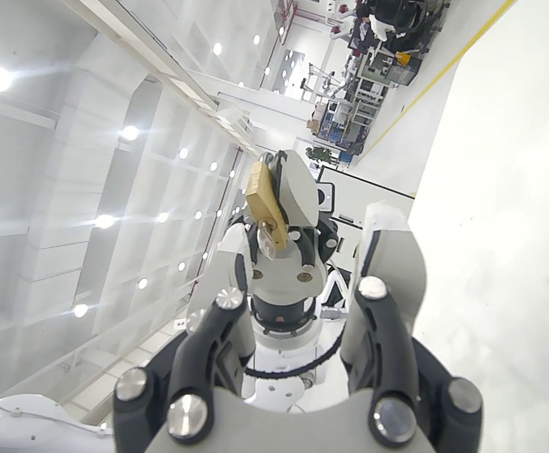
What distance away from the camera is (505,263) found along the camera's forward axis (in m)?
0.26

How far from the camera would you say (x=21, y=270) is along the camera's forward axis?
3.71 meters

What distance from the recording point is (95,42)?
3.37 meters

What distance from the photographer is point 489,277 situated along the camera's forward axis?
0.927 feet

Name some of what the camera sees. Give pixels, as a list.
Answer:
- brass lock [262,197]
- key [265,238]

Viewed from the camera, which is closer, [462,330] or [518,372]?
[518,372]

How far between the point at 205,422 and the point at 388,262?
3.14 inches

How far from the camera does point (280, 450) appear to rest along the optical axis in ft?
0.21

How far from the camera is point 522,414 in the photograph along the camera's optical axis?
195 mm

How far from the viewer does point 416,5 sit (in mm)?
4033

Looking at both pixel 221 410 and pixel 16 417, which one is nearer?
pixel 221 410

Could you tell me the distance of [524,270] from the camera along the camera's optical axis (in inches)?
9.35

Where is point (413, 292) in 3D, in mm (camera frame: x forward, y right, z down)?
(102, 52, 24)

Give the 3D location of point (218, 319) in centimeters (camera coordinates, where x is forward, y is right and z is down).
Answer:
(9.6, -1.9, 3.1)

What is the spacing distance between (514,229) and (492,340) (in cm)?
11.2

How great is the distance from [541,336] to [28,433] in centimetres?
66.1

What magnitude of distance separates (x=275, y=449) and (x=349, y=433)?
0.02 meters
